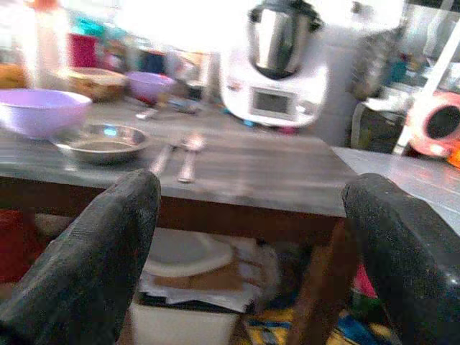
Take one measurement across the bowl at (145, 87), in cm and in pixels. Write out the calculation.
Real size ≈ 11.3 cm
Edge pixels: (128, 85), (169, 91)
Size in pixels = √((169 - 128)² + (91 - 85)²) = 41 px
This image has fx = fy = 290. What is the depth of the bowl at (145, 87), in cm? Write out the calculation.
Depth = focal length × real size / size in pixels = 290 × 11.3 / 41 = 79.9 cm
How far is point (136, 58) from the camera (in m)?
0.932
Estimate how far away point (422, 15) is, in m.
0.912
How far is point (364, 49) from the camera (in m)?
0.905
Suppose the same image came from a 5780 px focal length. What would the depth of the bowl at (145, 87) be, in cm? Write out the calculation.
Depth = focal length × real size / size in pixels = 5780 × 11.3 / 41 = 1593.0 cm
